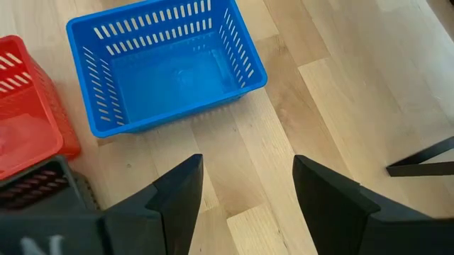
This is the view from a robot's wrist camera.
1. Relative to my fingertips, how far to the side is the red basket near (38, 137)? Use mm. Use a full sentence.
I need to move sideways to line up with the red basket near (38, 137), and the move is 201 mm to the left.
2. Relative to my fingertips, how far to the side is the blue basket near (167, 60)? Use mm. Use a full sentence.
I need to move sideways to line up with the blue basket near (167, 60), and the move is 78 mm to the left.
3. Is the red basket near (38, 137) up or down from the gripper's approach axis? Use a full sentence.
In the gripper's frame, the vertical direction toward the red basket near (38, 137) is down.
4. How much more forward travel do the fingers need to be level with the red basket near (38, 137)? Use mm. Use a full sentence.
In the gripper's forward direction, the gap from the tips to the red basket near (38, 137) measures 116 mm.
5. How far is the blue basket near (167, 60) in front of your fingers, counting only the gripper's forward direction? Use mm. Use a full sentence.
Depth-wise, along the approach, the blue basket near (167, 60) lies in front of the fingers by 173 mm.
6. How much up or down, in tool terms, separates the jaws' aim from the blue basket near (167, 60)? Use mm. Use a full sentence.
In gripper coordinates, the vertical delta from the gripper's pointing axis to the blue basket near (167, 60) is 36 mm up.
